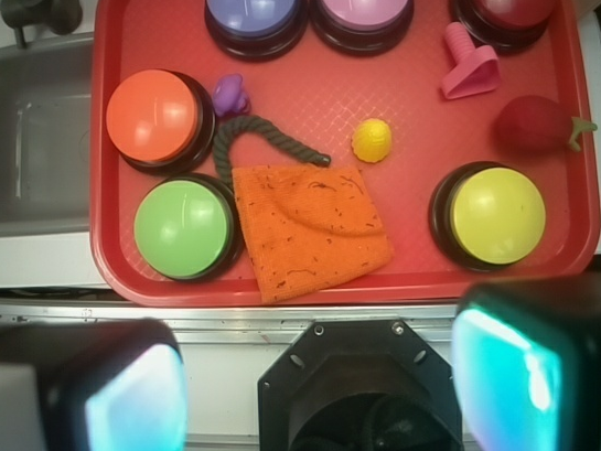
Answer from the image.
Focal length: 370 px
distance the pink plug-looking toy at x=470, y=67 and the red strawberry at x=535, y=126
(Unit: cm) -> The distance is about 6.6cm.
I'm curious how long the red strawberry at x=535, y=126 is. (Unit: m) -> About 0.080m.
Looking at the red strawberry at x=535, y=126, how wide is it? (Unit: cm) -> Just about 4.2cm.
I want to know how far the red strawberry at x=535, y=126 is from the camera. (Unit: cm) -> Approximately 26.5cm.
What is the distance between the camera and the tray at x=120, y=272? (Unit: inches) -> Roughly 11.2in.
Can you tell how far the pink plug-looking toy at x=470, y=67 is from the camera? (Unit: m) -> About 0.274m from the camera.
